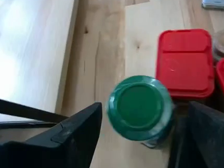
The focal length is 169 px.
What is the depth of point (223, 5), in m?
0.240
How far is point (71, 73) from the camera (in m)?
0.268
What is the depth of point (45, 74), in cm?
22.1
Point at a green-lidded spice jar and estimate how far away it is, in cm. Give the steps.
Location: (140, 108)
Opposite edges: (130, 139), (153, 77)
Apparent span = sqrt((153 - 130)^2 + (139 - 77)^2) = 66 px
Physical span ≈ 4.0 cm
Depth = focal length * physical span / apparent span = 169 * 4.0 / 66 = 10.2 cm
